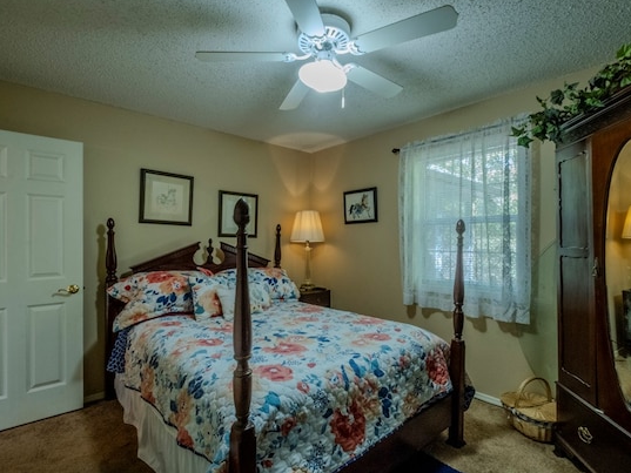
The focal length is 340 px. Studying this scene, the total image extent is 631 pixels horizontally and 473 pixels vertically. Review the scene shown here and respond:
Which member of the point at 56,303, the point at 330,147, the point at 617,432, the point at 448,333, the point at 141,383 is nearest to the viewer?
the point at 617,432

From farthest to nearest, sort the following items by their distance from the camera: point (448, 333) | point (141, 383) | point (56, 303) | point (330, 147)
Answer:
1. point (330, 147)
2. point (448, 333)
3. point (56, 303)
4. point (141, 383)

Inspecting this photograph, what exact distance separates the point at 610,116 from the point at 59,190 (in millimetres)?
3374

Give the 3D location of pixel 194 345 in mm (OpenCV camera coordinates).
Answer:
(-647, 584, 1821)

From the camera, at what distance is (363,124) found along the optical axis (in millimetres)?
3324

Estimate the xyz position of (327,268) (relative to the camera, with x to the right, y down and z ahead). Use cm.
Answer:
(14, 38, 406)

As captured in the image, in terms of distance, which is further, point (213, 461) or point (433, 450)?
point (433, 450)

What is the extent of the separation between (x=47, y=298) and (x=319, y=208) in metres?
2.74

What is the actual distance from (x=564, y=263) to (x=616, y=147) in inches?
27.4

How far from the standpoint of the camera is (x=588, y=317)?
1737 mm

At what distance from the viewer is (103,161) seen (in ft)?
9.31

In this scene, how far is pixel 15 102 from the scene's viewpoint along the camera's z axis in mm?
2479

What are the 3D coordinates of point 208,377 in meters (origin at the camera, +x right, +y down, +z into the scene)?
(-0.46, 0.60, 1.45)

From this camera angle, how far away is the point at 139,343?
7.14 feet

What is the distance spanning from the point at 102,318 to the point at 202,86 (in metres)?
2.02

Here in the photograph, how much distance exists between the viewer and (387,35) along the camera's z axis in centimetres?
155

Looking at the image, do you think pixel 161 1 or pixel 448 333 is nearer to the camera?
pixel 161 1

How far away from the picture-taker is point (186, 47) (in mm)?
2014

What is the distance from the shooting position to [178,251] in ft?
10.2

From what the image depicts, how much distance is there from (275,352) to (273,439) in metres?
0.52

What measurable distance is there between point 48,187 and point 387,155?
2869 millimetres

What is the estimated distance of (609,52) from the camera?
2.03 metres
